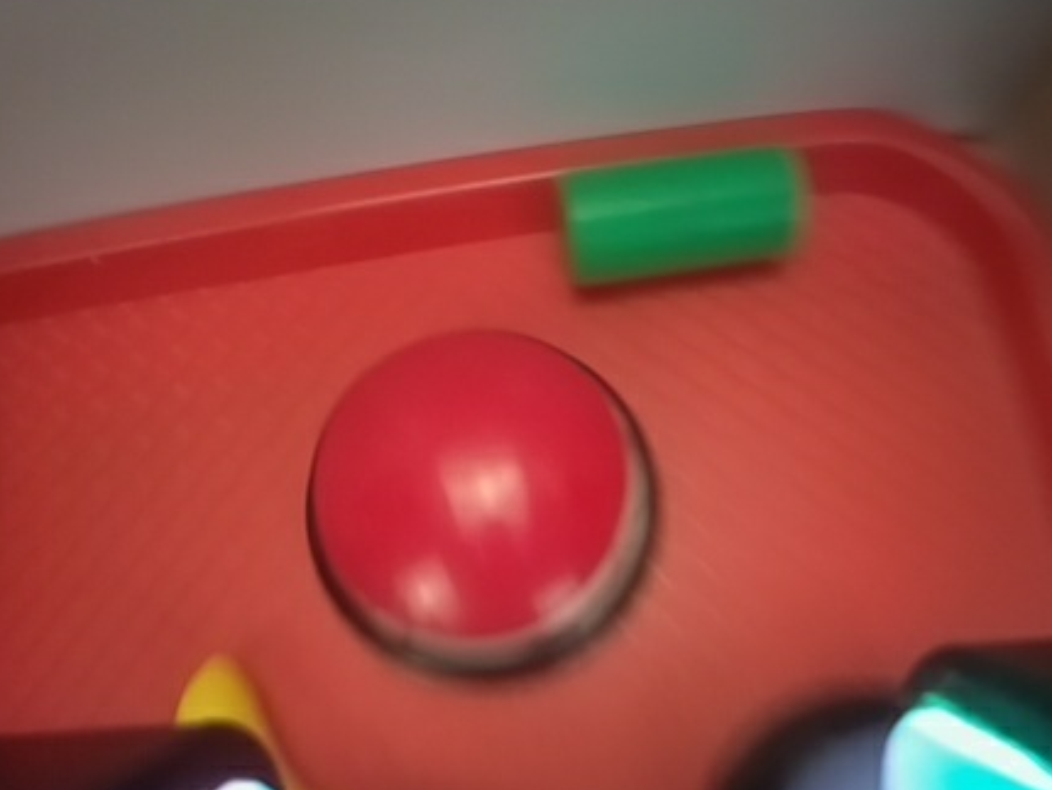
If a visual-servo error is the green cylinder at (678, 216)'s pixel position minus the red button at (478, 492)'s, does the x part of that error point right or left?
right
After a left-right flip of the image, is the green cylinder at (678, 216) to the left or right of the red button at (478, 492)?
left
